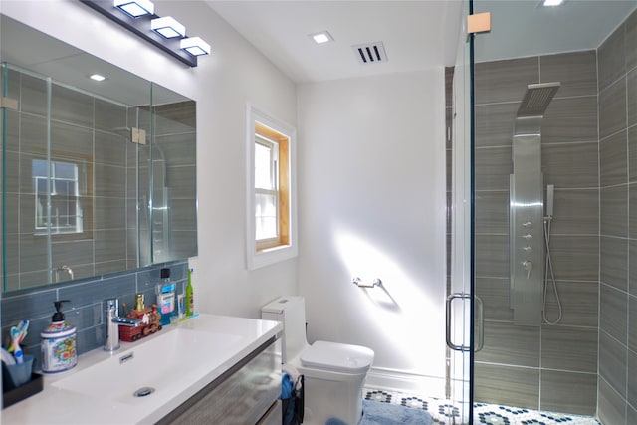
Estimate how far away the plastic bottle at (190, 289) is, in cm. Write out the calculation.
Opposite edges: (190, 268), (189, 316)
Real span across the line of sight ≈ 22.9 cm
Span in the image = √((190 - 189)² + (316 - 268)²) = 48 px
Focal length ≈ 360 px
Depth = focal length × real span / span in the image = 360 × 22.9 / 48 = 171.8 cm
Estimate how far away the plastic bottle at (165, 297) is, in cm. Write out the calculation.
Opposite edges: (166, 267), (166, 326)
Real span across the line of sight ≈ 25.3 cm
Span in the image = 326 - 267 = 59 px
Depth = focal length × real span / span in the image = 360 × 25.3 / 59 = 154.4 cm
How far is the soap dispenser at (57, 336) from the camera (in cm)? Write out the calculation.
Opposite edges: (56, 300), (59, 372)
Real span across the line of sight ≈ 22.1 cm
Span in the image = √((59 - 56)² + (372 - 300)²) = 72 px
Depth = focal length × real span / span in the image = 360 × 22.1 / 72 = 110.5 cm
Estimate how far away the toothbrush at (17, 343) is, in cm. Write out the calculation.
Opposite edges: (16, 327), (17, 363)
Real span across the line of sight ≈ 9.9 cm
Span in the image = √((17 - 16)² + (363 - 327)²) = 36 px
Depth = focal length × real span / span in the image = 360 × 9.9 / 36 = 99.0 cm
